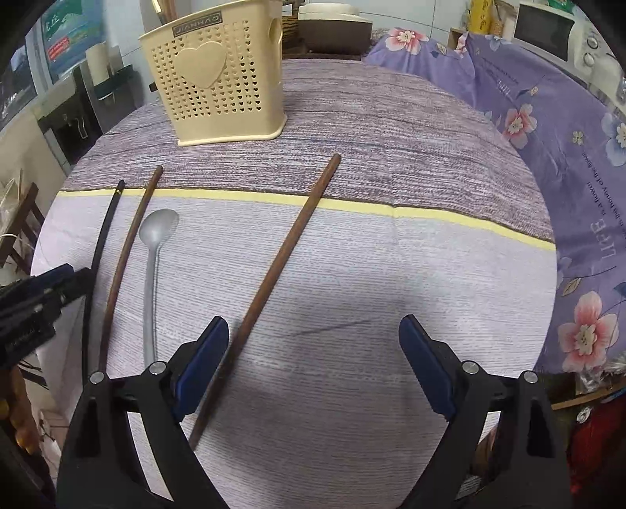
* **the surface at (x=301, y=198) range from camera:** 18 centimeters
* **the surface at (x=379, y=301) depth estimate:** 13 centimeters
* **Euclidean distance the surface at (x=446, y=225) to the surface at (x=189, y=259):** 19 centimeters
* **distance camera to the surface at (x=310, y=245):** 16 centimeters
